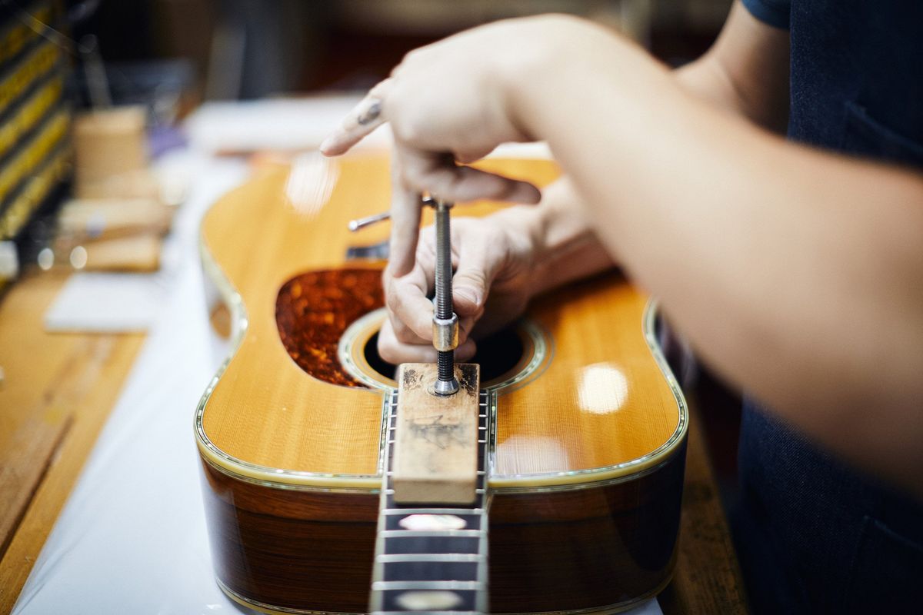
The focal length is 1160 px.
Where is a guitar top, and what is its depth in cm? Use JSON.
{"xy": [336, 400], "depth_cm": 66.3}
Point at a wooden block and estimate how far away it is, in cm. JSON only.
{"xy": [435, 437], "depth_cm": 59.5}
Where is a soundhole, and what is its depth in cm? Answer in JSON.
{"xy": [486, 354], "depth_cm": 75.4}
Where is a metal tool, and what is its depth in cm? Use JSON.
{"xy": [443, 304], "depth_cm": 62.8}
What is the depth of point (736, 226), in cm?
44.5
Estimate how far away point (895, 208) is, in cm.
43.9
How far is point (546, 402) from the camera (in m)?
0.662
